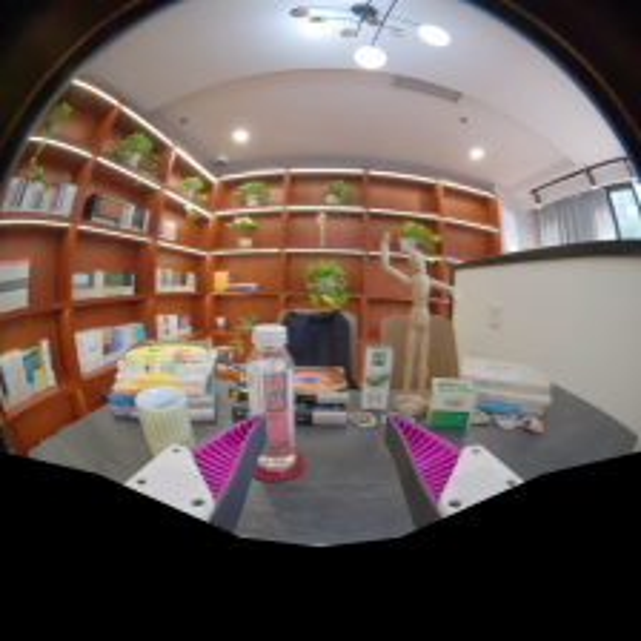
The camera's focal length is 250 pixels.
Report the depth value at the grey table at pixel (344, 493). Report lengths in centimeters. About 24.4 cm
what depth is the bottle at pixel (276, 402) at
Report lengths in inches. About 10.3 in
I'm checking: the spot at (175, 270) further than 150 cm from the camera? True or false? True
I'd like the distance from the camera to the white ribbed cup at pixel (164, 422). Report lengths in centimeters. About 24.8 cm
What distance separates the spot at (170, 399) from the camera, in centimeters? About 30.5 cm
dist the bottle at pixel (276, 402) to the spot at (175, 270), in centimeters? About 238.6 cm
